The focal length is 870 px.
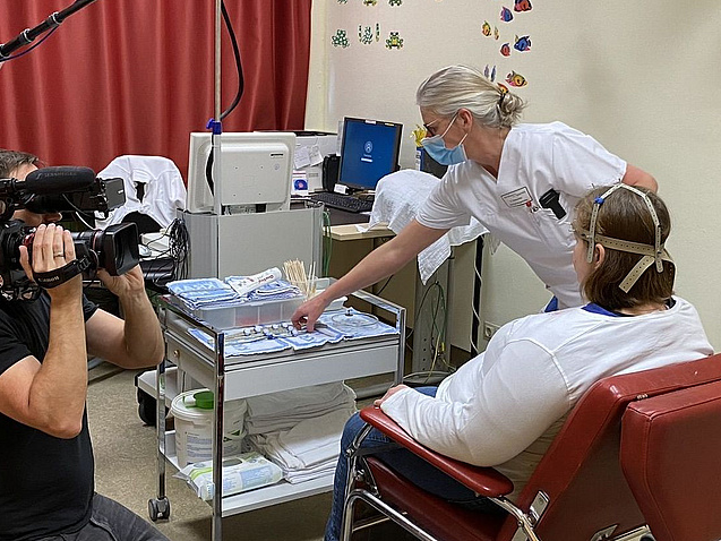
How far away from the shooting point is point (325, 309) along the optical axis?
237 centimetres

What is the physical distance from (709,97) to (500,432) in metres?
1.67

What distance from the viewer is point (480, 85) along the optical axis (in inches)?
85.2

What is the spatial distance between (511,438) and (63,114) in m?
2.95

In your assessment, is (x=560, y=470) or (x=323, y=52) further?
(x=323, y=52)

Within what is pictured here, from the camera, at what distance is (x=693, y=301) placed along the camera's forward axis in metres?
2.84

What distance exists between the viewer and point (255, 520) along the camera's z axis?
2500mm

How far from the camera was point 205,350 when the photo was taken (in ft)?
6.87

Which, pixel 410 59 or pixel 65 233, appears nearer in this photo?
pixel 65 233

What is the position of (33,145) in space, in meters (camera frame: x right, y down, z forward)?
(-1.42, -0.54, 3.79)

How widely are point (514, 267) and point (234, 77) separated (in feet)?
5.63

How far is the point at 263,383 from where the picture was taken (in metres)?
2.09

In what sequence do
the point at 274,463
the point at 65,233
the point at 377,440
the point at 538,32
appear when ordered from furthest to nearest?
the point at 538,32 → the point at 274,463 → the point at 377,440 → the point at 65,233

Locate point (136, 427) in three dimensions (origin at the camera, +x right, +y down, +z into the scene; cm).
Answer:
(-79, 56, 309)

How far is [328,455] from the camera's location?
2.32m

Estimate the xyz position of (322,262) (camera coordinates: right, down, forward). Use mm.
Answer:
(-136, -30, 3075)

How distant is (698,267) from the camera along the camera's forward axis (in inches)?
110

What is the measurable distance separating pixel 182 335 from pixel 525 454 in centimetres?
101

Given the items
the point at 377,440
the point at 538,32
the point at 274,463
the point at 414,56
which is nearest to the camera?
the point at 377,440

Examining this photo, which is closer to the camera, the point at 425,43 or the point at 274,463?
the point at 274,463

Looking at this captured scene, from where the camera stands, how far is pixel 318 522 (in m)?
2.51

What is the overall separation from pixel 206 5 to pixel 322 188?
1016 mm

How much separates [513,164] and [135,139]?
2363 millimetres
